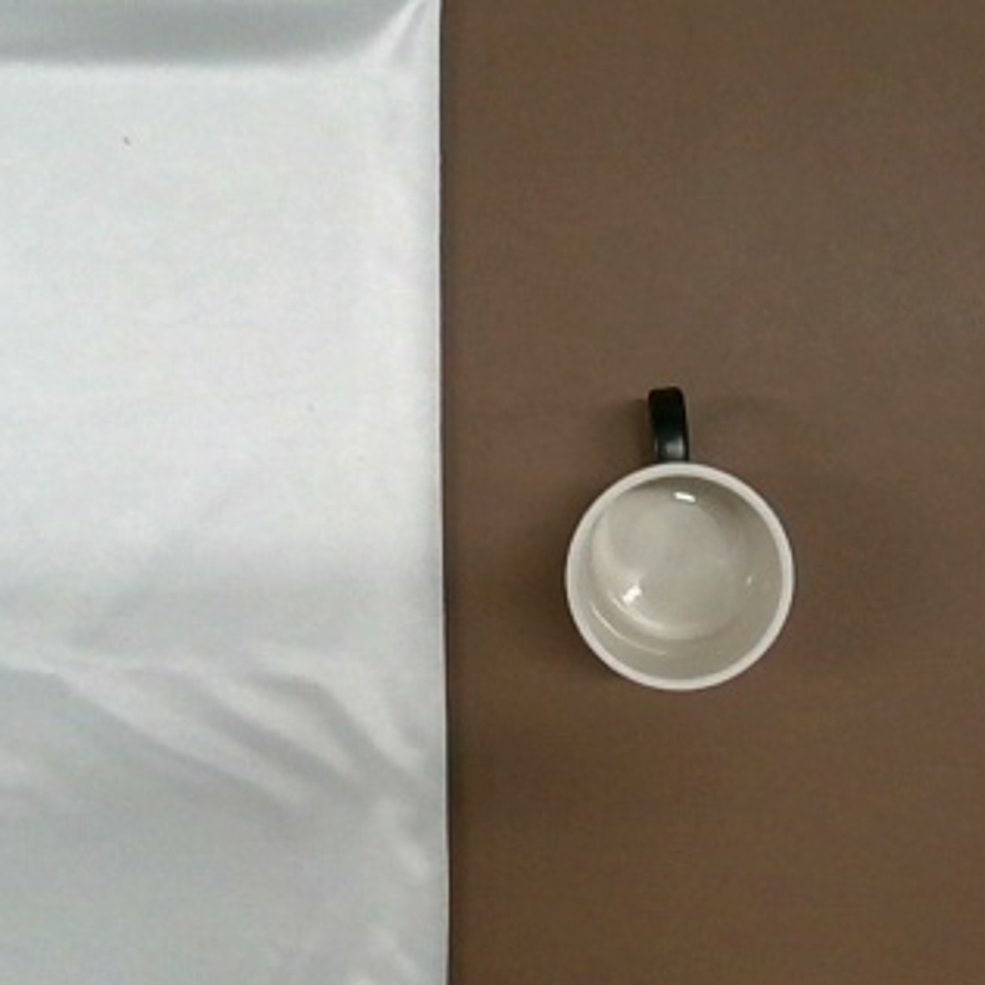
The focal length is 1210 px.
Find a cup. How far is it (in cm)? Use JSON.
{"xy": [681, 559], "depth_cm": 58.0}
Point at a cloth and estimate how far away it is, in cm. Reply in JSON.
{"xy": [51, 730], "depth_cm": 59.9}
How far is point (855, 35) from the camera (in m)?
0.549
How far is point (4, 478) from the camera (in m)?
0.583
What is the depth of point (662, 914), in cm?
60.8
